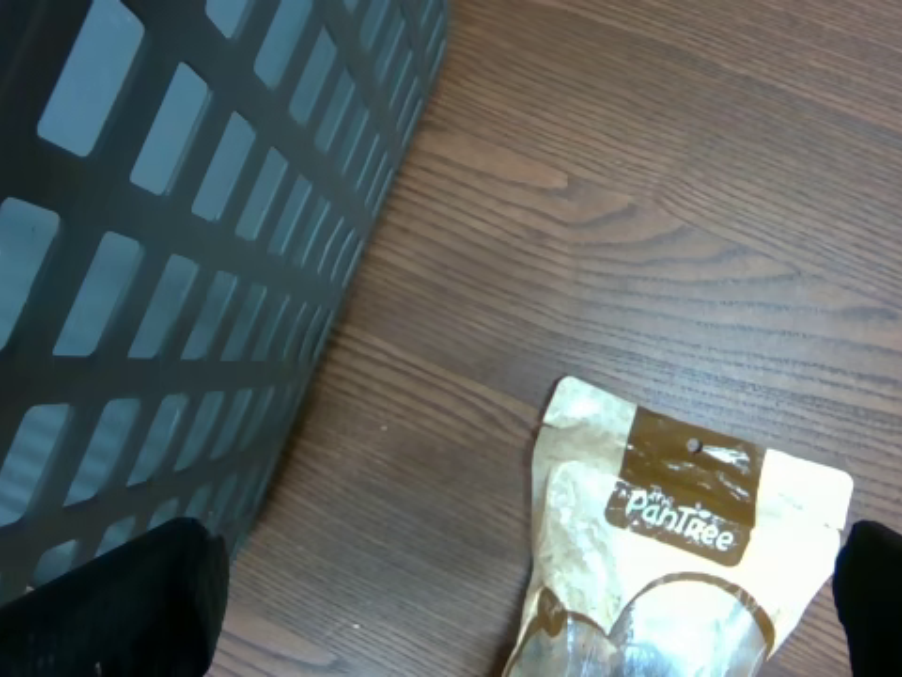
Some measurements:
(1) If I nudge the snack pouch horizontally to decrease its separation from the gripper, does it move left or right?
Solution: left
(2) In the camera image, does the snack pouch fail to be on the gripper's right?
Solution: no
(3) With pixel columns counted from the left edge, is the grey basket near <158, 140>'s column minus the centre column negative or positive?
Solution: negative
